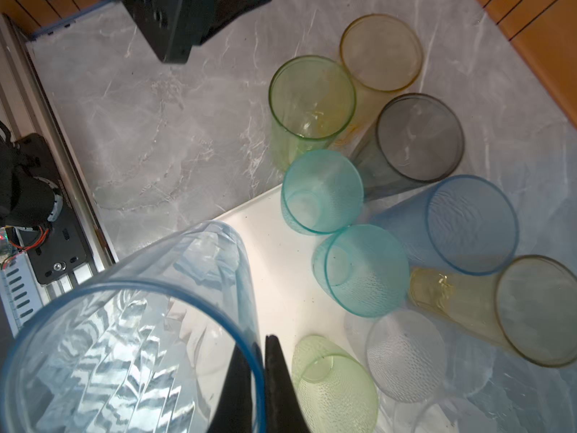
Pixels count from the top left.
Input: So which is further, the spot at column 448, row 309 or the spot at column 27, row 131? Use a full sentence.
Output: Seen from the camera, of the spot at column 448, row 309 and the spot at column 27, row 131 the further one is the spot at column 27, row 131.
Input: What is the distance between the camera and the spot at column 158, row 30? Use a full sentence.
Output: From the lens, the spot at column 158, row 30 is about 113 millimetres away.
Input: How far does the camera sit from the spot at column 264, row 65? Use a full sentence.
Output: From the lens, the spot at column 264, row 65 is about 383 millimetres away.
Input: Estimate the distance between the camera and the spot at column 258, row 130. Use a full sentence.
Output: Seen from the camera, the spot at column 258, row 130 lies at a depth of 366 millimetres.
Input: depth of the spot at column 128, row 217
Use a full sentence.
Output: The estimated depth of the spot at column 128, row 217 from the camera is 324 millimetres.
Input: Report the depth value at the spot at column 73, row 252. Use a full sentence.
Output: The range from the camera to the spot at column 73, row 252 is 304 millimetres.
